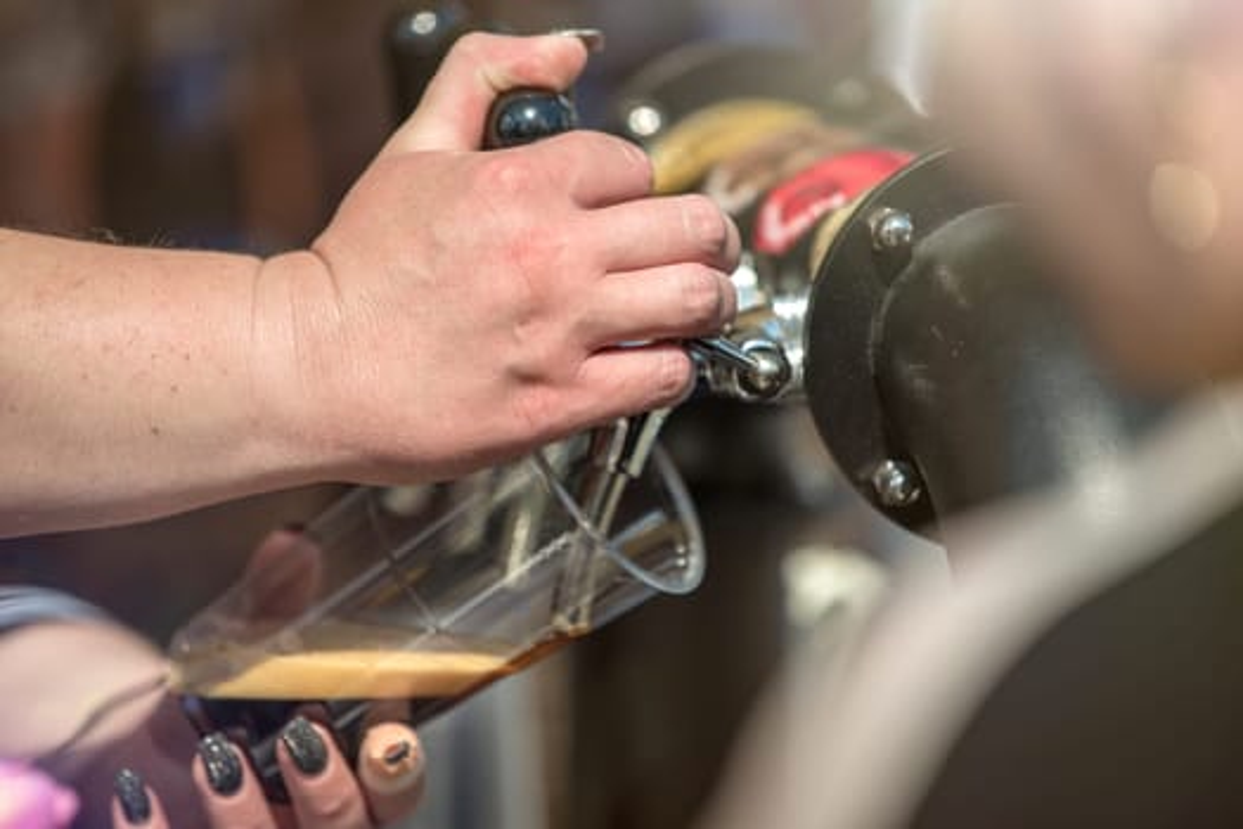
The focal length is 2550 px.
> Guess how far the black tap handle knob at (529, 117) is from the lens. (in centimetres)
68.4
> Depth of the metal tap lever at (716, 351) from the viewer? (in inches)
26.3
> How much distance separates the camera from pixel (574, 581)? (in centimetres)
71.2
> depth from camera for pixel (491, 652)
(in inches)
28.4
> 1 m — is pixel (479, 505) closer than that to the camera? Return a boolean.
True
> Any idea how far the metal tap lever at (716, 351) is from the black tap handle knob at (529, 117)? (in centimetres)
8.2
